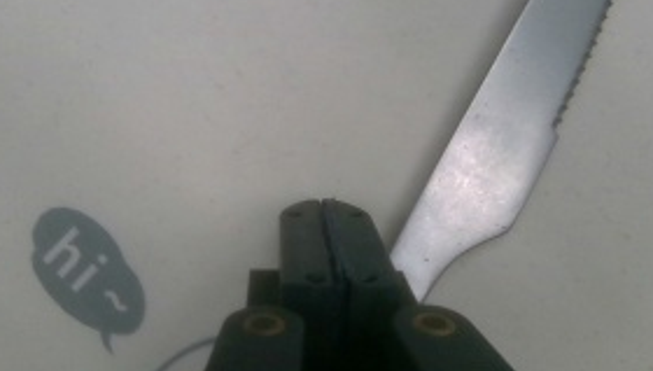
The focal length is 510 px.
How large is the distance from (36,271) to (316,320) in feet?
0.229

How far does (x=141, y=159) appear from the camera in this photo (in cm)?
11.0

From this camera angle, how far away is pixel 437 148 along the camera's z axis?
4.59 inches

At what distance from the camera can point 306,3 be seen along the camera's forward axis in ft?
0.380

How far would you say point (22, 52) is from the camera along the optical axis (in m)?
0.108

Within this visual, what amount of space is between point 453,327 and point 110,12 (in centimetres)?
9.7

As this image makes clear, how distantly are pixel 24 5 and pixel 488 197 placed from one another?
0.113 meters

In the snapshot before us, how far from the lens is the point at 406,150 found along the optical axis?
4.56 inches

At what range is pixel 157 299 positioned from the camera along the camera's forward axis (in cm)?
10.8

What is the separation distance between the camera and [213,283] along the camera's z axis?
10.9cm

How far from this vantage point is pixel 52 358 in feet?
0.343

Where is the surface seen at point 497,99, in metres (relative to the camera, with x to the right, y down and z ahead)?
(0.038, -0.019, 0.119)

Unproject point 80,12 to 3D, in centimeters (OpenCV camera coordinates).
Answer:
(-5.5, -3.9, 11.0)

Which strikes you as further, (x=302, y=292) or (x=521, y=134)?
(x=521, y=134)

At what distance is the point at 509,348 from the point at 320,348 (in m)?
0.059

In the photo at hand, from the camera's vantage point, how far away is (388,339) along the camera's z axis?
0.070 meters

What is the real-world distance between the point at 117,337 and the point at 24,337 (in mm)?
21

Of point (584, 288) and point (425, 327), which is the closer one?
point (425, 327)

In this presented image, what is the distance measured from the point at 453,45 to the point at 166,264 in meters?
0.081

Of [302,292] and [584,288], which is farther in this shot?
[584,288]

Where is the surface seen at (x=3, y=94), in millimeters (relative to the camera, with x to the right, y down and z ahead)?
(-72, -21, 107)
